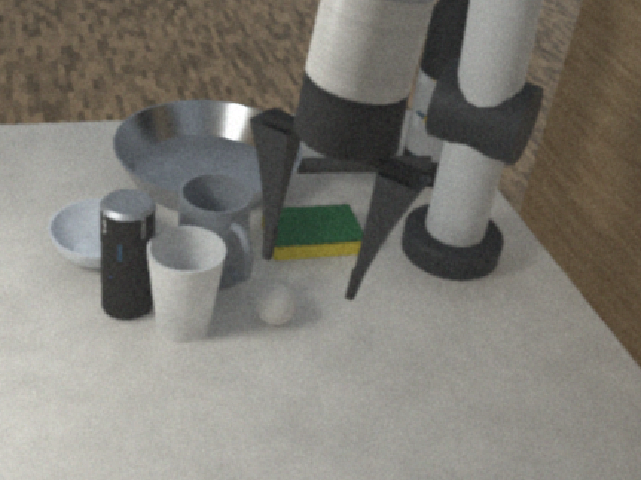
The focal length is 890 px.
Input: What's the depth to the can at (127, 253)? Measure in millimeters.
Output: Somewhere near 869 mm.
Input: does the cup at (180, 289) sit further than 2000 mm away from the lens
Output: no
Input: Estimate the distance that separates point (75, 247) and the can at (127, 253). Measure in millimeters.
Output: approx 162 mm
